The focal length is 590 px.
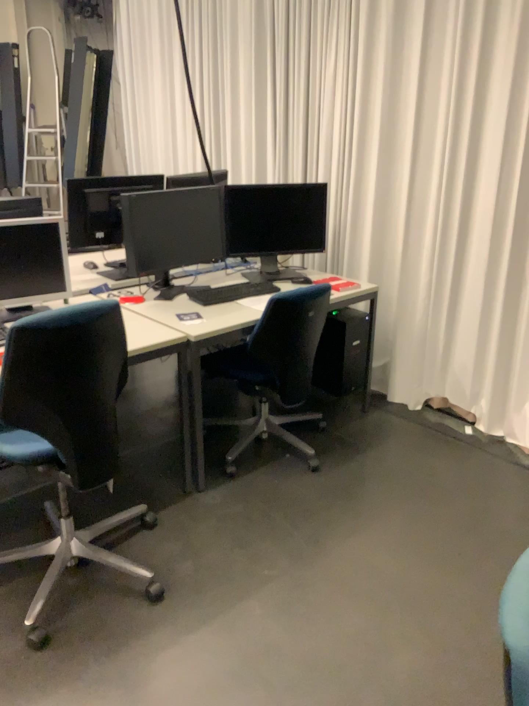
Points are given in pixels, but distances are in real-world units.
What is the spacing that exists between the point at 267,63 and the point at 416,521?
9.08 feet

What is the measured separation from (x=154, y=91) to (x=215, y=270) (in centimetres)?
223

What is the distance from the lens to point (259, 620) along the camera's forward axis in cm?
190

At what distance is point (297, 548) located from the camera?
7.32ft

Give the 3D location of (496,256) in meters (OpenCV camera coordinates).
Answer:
(1.09, -0.42, 2.77)

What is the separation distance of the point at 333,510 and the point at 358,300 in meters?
1.08

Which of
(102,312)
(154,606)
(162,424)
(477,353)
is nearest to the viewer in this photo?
(102,312)

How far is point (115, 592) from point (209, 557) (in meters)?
0.35

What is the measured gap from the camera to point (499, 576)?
210 cm

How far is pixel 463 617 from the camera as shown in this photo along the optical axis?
6.33 ft

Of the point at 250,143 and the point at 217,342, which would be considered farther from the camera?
the point at 250,143

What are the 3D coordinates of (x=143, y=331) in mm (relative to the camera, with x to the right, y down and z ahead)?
(-474, -56, 2334)

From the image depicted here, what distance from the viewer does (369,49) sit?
303 cm

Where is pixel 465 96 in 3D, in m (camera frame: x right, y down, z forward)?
(0.93, -1.14, 2.71)

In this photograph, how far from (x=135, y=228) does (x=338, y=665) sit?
191cm

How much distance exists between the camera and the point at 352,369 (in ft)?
10.4

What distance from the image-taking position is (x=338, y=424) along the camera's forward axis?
3.17 meters

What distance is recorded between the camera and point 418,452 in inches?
115

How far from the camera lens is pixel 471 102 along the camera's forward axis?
2693 millimetres

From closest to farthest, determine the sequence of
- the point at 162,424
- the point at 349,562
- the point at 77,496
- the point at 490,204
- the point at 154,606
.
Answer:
the point at 154,606
the point at 349,562
the point at 77,496
the point at 490,204
the point at 162,424

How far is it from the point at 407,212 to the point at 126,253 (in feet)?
4.77

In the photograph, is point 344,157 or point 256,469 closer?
point 256,469

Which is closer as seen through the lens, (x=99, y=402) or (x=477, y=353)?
(x=99, y=402)
